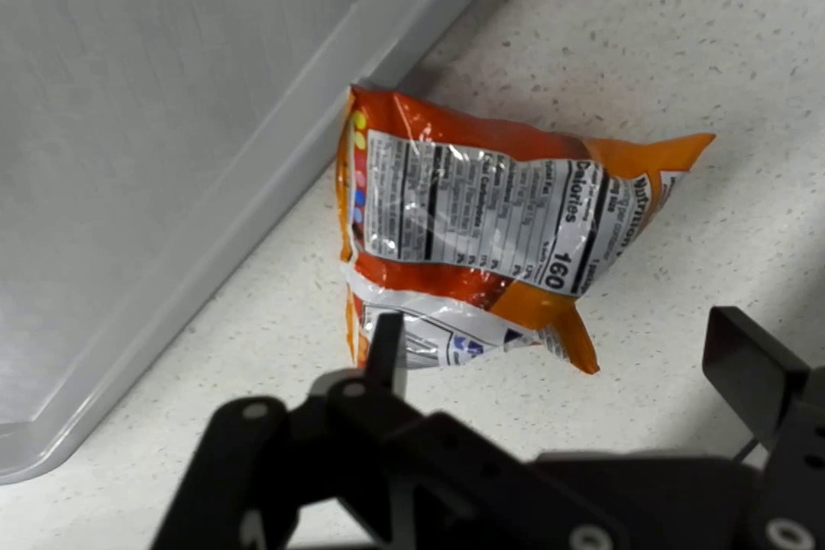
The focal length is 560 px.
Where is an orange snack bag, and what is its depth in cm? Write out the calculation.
Position in the image: (485, 214)
Opposite edges: (498, 349), (528, 125)
Size in pixels = √((528 - 498)² + (349 - 125)²) = 226 px
Physical size ≈ 7.2 cm
Distance = focal length · physical size / size in pixels = 560 · 7.2 / 226 = 17.8 cm
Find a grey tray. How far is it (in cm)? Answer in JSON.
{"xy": [95, 191], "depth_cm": 19.1}
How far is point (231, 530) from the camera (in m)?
0.077
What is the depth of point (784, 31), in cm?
18.9
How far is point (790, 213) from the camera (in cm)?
24.6
